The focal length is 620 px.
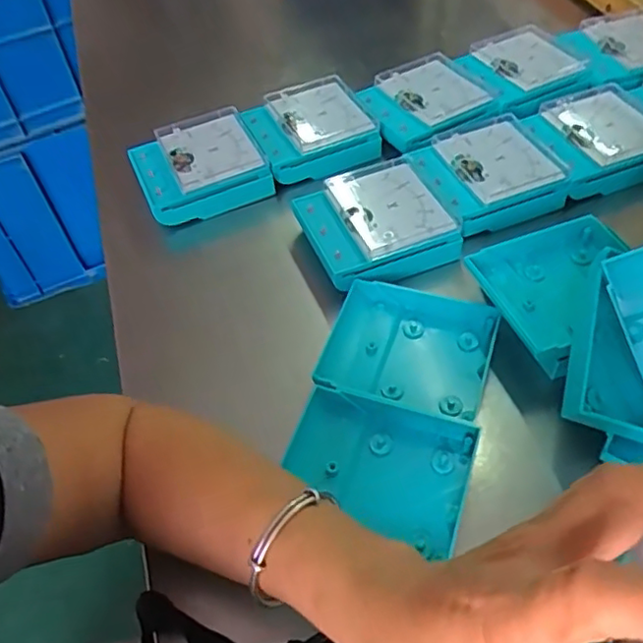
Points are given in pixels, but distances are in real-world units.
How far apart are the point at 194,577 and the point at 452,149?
1.352 feet

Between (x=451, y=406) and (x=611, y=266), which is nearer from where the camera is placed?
(x=611, y=266)

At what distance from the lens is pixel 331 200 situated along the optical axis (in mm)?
525

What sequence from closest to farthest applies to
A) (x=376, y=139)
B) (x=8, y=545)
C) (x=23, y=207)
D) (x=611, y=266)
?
(x=8, y=545) < (x=611, y=266) < (x=376, y=139) < (x=23, y=207)

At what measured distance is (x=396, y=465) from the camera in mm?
407

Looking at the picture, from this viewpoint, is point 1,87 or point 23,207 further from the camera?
point 23,207

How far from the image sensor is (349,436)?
0.414 meters

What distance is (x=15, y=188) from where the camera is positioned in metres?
1.335

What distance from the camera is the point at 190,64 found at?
3.841 ft

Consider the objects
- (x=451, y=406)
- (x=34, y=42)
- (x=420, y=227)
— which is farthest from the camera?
(x=34, y=42)

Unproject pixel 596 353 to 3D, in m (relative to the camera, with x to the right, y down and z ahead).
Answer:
(0.180, 0.021, 0.403)

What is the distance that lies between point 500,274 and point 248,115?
307mm

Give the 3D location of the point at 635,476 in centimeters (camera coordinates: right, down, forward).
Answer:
(9.8, 4.8, 19.2)

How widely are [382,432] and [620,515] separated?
235 millimetres

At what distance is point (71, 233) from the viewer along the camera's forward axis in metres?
1.455

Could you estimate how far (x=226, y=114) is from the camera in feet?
1.992

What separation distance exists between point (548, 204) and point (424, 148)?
12.3 cm

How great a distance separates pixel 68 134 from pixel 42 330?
549mm

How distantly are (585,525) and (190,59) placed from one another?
1.163m

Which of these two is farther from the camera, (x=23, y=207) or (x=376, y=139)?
(x=23, y=207)

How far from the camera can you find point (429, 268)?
0.518 meters

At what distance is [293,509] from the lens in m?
0.293

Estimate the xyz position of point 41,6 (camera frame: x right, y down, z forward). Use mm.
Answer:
(-502, -566, 1105)
